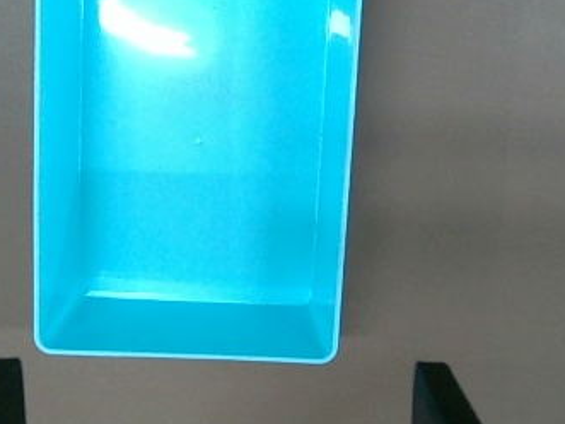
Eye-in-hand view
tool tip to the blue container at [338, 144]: 0.401 metres.
